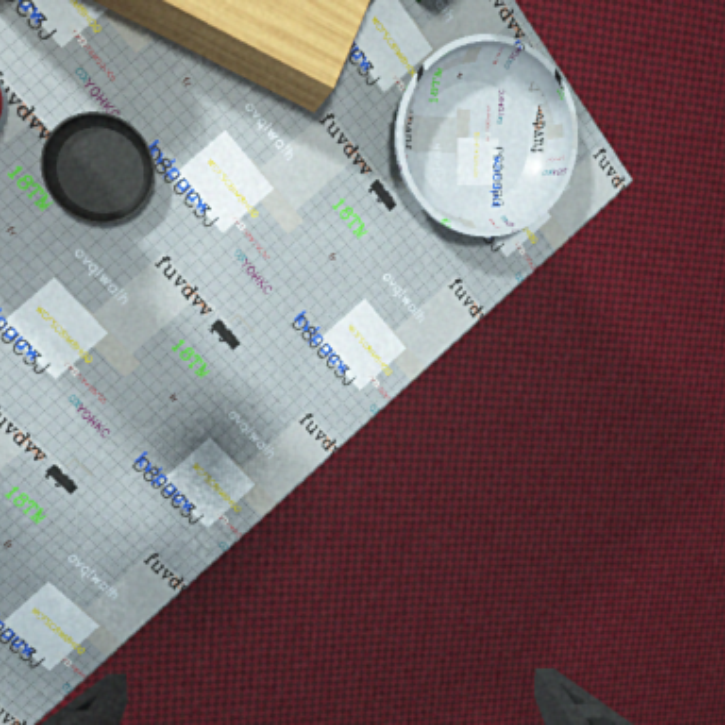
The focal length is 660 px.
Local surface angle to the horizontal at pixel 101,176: 0°
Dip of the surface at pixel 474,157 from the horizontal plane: 0°
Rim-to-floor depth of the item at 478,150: 2.9 centimetres
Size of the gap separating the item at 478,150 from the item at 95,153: 16.9 centimetres
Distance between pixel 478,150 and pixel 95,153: 28.2 centimetres
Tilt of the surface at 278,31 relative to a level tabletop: 0°
